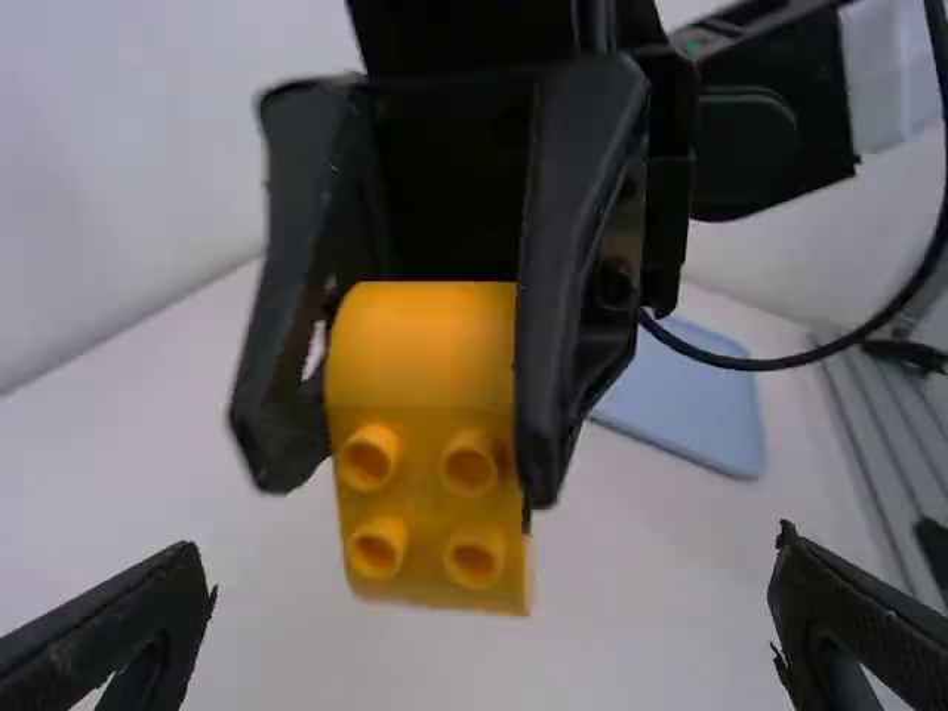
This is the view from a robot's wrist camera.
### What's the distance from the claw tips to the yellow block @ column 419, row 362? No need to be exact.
4 centimetres.

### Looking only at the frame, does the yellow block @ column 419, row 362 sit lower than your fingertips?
No.

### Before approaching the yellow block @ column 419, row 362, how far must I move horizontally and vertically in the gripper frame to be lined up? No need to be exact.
1 centimetre to the left / 4 centimetres up.

